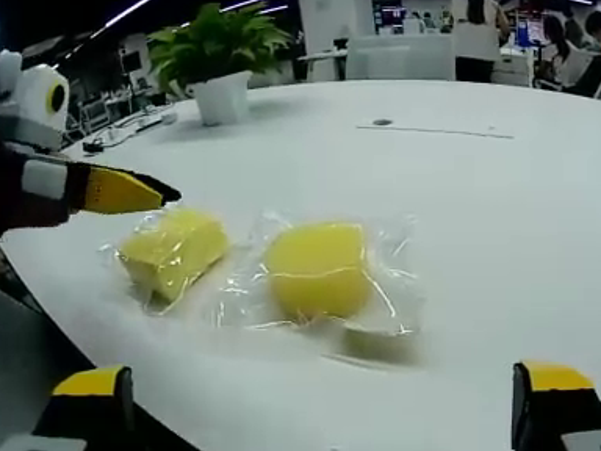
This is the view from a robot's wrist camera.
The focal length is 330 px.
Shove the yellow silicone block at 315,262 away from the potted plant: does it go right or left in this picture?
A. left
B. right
B
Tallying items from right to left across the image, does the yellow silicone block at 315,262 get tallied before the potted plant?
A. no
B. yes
B
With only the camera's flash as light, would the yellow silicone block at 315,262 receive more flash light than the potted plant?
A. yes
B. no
A
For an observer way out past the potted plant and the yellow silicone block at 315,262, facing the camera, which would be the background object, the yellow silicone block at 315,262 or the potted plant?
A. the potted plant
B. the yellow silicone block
B
